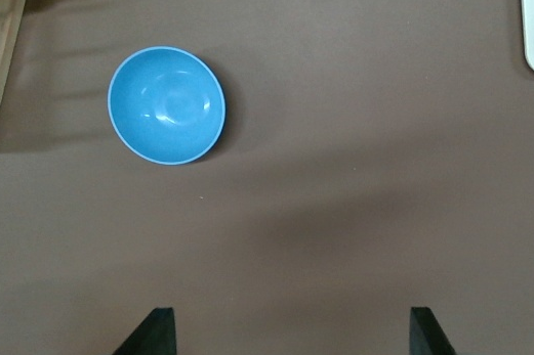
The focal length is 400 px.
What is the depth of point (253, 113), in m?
0.505
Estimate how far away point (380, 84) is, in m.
0.496
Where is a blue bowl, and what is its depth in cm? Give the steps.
Location: (166, 99)
Edge pixels: (166, 46), (166, 164)
Apparent size = 164 - 46 = 118 px
Physical size: about 13.7 cm
Depth = focal length * physical size / apparent size = 400 * 13.7 / 118 = 46.4 cm
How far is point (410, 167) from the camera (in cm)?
51.8
